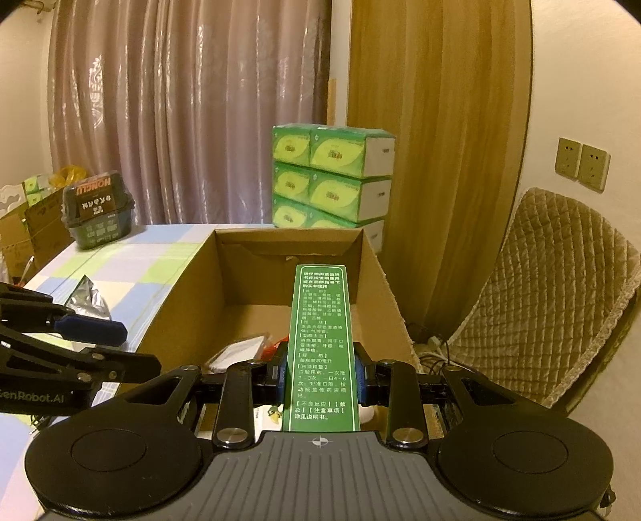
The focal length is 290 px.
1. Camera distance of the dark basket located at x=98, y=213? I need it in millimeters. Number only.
591
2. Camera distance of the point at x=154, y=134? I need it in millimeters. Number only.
1308
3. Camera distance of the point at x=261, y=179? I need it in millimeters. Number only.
1527
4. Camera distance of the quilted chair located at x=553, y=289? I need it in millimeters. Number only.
500
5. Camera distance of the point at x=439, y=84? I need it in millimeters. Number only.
569
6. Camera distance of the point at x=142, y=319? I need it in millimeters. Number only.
428
